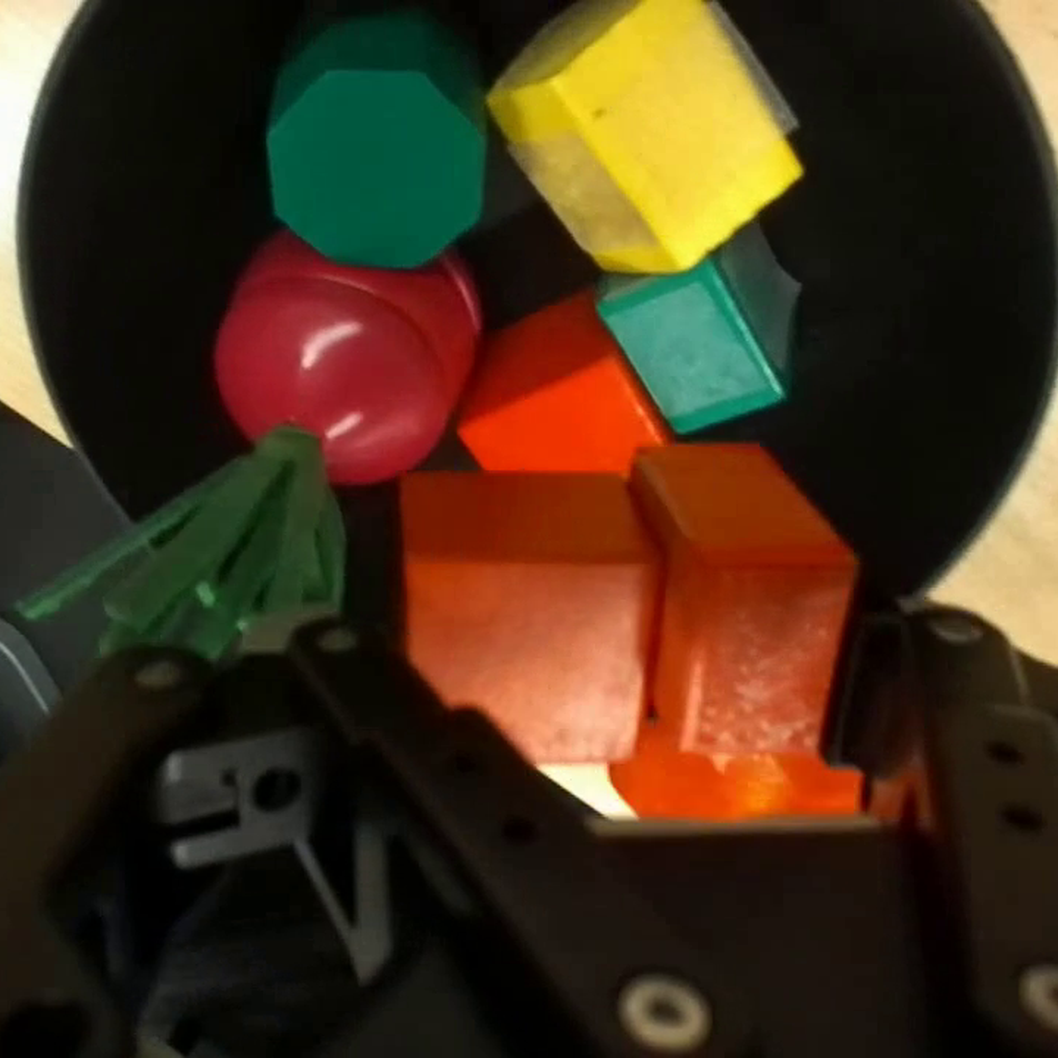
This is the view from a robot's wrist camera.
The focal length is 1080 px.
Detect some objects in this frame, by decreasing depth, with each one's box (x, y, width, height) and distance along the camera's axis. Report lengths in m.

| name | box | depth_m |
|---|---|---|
| red toy radish | [215, 231, 267, 254] | 0.211 |
| teal block | [598, 225, 201, 210] | 0.199 |
| teal block | [266, 10, 222, 259] | 0.189 |
| yellow hexagonal block | [488, 0, 314, 273] | 0.177 |

